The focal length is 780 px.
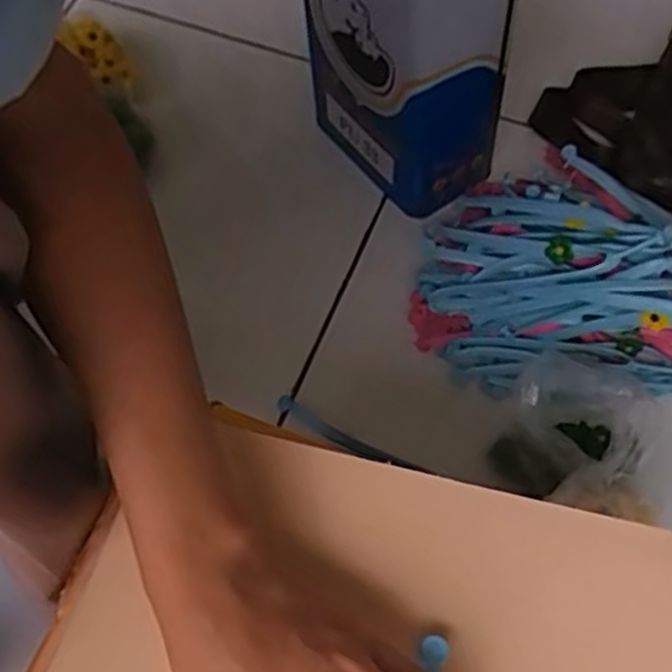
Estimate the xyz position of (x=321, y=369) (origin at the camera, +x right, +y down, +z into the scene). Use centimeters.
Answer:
(-1.4, 4.1, 89.6)

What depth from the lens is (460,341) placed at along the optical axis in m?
0.650

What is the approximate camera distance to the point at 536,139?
0.773 metres

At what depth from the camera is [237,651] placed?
290 millimetres

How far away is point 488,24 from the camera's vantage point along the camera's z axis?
0.620m

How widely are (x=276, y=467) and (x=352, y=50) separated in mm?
414

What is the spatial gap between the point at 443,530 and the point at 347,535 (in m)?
0.045

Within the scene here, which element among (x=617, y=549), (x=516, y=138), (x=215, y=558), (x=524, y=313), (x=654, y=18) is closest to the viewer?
(x=215, y=558)

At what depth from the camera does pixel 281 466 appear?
375 millimetres

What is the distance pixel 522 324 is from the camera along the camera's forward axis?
2.087ft

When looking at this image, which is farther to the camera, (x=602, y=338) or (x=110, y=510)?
(x=602, y=338)

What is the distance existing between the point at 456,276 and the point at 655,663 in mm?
391

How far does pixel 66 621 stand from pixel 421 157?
491mm

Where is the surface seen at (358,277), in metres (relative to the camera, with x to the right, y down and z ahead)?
(0.026, -0.059, 0.841)

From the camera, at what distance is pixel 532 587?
1.109ft

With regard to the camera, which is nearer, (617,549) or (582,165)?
(617,549)

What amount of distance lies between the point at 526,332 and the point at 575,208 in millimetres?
107

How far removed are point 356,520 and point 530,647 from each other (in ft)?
0.325

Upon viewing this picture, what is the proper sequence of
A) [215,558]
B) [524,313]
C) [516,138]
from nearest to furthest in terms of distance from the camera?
[215,558]
[524,313]
[516,138]

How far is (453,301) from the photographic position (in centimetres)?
65.6

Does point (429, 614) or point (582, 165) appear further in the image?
point (582, 165)

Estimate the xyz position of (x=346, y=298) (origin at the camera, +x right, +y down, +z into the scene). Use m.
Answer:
(0.014, -0.038, 0.859)

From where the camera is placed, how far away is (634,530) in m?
0.343
